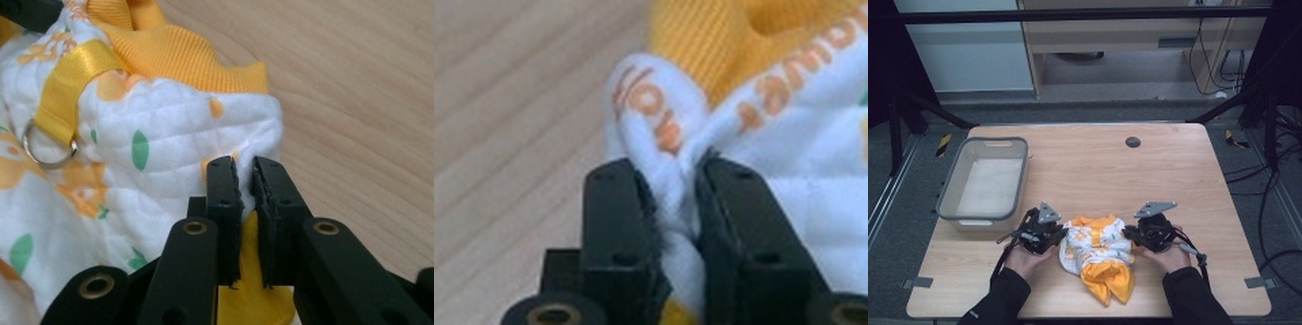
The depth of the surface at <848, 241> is nine centimetres.
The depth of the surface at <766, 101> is nine centimetres.
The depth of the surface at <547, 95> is sixteen centimetres.
